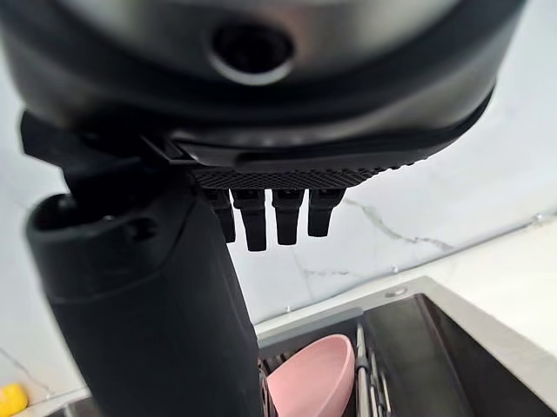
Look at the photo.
1. Determine whether the spot at pixel x=220, y=221 is positioned farther from the camera than the spot at pixel x=310, y=55.
A) No B) Yes
B
2. Determine whether the spot at pixel x=59, y=46 is positioned farther from the camera than the spot at pixel x=403, y=169.
A) Yes B) No
B
3. Determine whether the spot at pixel x=469, y=321 is positioned farther from the camera than the spot at pixel x=206, y=314.
A) Yes B) No
A
4. From this vantage point, how far off is the spot at pixel x=157, y=313?
A) 2.1 inches B) 4.6 inches
A
